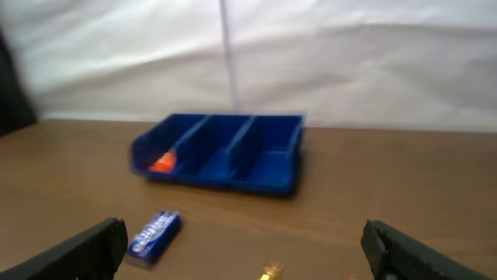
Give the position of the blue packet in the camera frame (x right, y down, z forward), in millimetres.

-124, 129, 321

